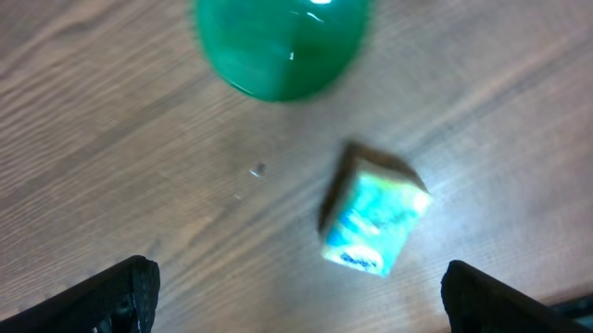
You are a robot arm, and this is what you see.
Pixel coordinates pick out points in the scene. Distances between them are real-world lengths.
Can you estimate how far the spot at pixel [524, 123] is from the spot at pixel [270, 196]? 18.0 cm
Report the depth value at the spot at pixel [552, 48]. 17.7 cm
Estimate the real-world distance between the spot at pixel [552, 48] and the spot at pixel [425, 25]. 7.7 cm
As seen in the photo, which lies farther from the camera: the spot at pixel [425, 25] or the spot at pixel [270, 196]? the spot at pixel [270, 196]
Which is closer: the spot at pixel [524, 123], the spot at pixel [423, 220]? the spot at pixel [524, 123]
What depth would a depth sensor at the camera report for the spot at pixel [461, 133]? 20.0 cm
How far does the camera sit from the spot at pixel [149, 77]? 20.0 cm
